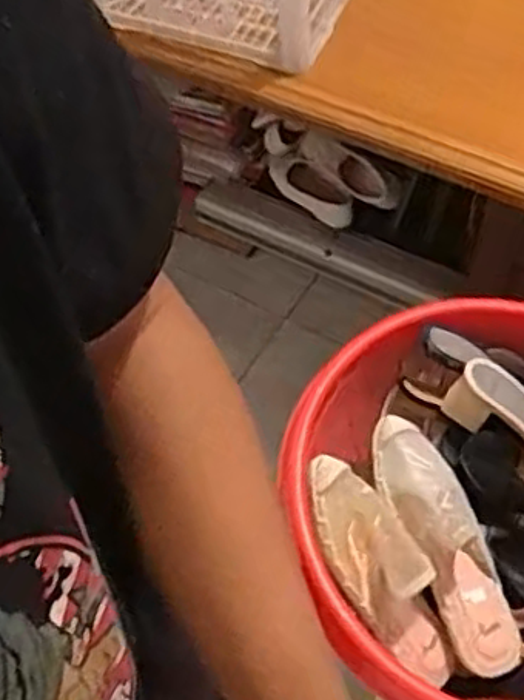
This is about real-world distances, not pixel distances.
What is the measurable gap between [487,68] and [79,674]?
935 millimetres

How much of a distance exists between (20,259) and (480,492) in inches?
27.99

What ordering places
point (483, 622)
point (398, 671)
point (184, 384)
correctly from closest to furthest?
1. point (184, 384)
2. point (398, 671)
3. point (483, 622)

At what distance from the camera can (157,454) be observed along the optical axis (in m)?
0.433

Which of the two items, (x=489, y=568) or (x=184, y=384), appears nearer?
(x=184, y=384)

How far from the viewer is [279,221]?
5.855 feet

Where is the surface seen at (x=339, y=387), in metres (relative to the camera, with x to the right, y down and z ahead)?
(0.084, 0.040, 0.962)

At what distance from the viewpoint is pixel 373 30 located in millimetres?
1172

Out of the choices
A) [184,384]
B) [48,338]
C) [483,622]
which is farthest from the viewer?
[483,622]

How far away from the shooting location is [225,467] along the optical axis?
0.446 m

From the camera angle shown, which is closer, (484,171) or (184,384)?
(184,384)

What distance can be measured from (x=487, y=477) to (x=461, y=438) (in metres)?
0.047

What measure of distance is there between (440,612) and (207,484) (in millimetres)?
510

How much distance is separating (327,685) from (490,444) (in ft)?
1.725

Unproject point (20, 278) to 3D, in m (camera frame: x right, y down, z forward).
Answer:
(-0.082, -0.025, 0.310)

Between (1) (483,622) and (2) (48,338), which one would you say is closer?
(2) (48,338)

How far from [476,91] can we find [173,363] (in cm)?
78.2

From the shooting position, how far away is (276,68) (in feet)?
3.595

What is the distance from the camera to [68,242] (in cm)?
33.6

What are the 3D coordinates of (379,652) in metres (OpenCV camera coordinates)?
(0.103, 0.262, 0.790)

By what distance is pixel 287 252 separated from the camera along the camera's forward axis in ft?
5.859

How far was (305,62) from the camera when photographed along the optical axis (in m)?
1.088

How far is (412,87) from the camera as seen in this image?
3.623ft
